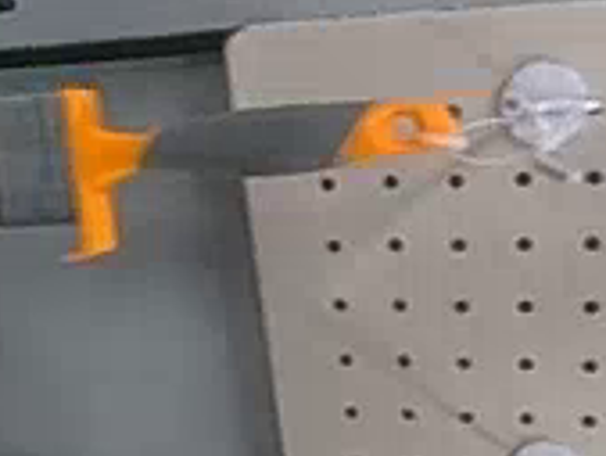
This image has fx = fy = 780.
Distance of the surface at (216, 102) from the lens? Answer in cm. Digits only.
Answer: 38.5
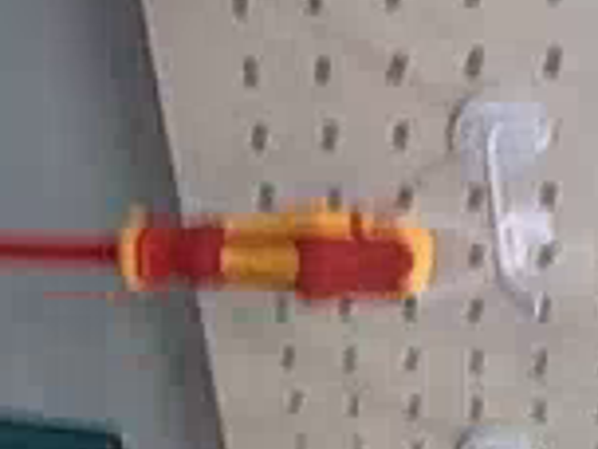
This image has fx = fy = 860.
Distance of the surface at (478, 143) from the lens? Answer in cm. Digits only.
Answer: 33.4
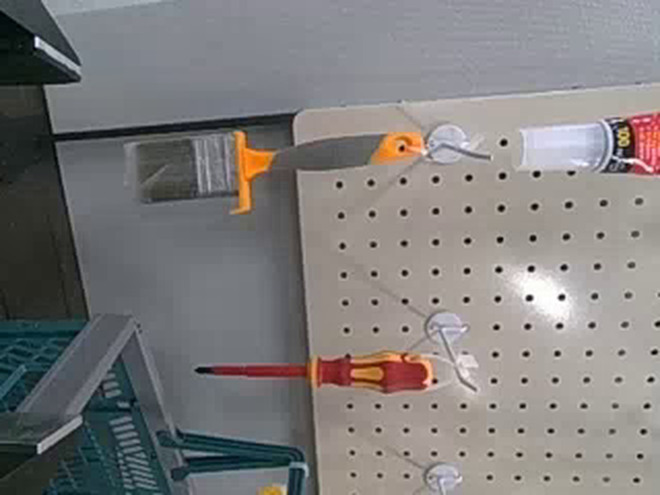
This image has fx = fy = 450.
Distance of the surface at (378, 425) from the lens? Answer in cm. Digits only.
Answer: 47.8
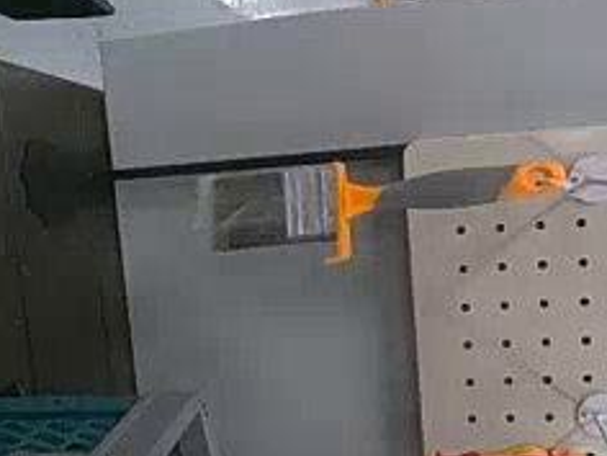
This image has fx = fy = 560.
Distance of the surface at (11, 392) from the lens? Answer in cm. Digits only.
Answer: 40.3
